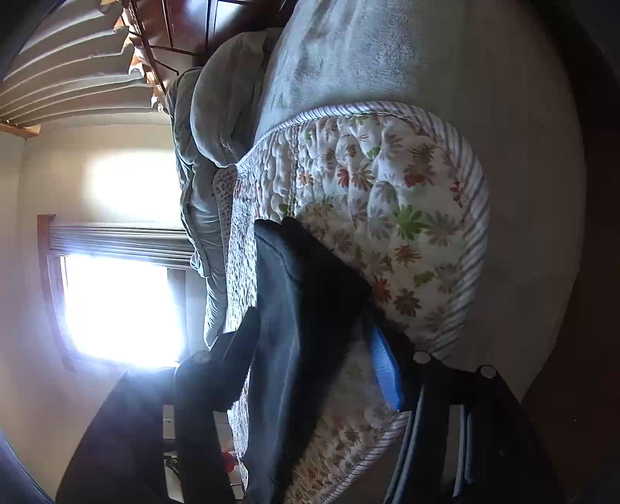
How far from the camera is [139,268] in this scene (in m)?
2.039

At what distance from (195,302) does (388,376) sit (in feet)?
8.342

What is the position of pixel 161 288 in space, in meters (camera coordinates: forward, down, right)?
(2.180, 0.373, -1.621)

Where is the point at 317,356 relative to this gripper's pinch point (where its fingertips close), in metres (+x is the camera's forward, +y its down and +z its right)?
(0.011, 0.028, 0.002)

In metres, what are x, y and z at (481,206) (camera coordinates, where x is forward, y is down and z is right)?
(0.076, -0.019, 0.068)

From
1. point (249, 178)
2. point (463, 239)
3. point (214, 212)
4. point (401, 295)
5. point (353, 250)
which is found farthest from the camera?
point (214, 212)

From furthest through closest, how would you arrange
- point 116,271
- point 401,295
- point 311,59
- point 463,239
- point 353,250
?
point 116,271
point 311,59
point 353,250
point 401,295
point 463,239

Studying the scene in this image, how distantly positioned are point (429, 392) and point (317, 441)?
17.1 cm

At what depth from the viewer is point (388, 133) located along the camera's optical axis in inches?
4.22

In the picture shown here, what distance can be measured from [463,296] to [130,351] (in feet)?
10.503

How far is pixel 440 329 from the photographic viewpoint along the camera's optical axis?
90 mm

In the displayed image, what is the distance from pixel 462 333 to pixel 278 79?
0.415 metres

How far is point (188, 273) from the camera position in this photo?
205.1cm

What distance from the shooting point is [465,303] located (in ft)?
0.268

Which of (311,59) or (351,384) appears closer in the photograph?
(351,384)

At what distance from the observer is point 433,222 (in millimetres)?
94

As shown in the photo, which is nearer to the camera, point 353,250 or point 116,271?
point 353,250

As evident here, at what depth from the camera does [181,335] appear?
7.396 ft

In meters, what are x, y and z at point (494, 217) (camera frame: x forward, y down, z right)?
(0.074, -0.015, 0.073)

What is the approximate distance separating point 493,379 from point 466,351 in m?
0.022

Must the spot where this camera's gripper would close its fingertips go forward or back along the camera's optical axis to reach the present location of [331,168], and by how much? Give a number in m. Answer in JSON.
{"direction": "forward", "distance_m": 0.024}

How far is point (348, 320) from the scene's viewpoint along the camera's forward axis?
0.135 m

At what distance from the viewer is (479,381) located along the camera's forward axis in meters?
0.060

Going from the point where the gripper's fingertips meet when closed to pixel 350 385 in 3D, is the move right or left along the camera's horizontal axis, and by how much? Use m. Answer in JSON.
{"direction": "right", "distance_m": 0.025}

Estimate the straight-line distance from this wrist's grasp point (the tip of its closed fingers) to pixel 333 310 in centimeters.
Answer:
1.2

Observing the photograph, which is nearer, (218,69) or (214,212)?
(218,69)

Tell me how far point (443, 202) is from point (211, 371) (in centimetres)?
11.4
